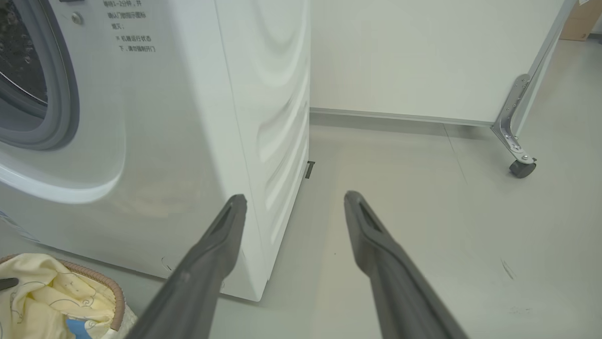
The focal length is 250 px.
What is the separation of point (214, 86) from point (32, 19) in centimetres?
14.6

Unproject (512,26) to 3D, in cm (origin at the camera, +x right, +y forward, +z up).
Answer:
(52.6, 60.5, 35.5)

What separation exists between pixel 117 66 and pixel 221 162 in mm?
99

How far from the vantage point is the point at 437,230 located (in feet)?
1.786

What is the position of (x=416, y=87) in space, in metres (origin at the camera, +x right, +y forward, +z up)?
(0.340, 0.736, 0.242)

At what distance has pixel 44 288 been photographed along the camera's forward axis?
0.329 metres

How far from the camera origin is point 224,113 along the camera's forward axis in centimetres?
20.5

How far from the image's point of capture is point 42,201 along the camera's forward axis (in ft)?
1.109

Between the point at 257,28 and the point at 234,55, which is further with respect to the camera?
the point at 257,28

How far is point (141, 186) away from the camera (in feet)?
0.826

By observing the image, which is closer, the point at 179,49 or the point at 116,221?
the point at 179,49

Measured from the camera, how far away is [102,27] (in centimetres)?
14.8

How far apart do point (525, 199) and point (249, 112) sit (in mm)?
716

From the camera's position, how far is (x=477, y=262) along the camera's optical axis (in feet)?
1.588

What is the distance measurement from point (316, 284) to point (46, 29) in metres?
0.472

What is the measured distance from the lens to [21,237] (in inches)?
20.90

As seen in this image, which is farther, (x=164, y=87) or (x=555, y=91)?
(x=555, y=91)

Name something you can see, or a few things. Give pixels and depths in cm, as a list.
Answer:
- washing machine (186, 139): 19.5 cm
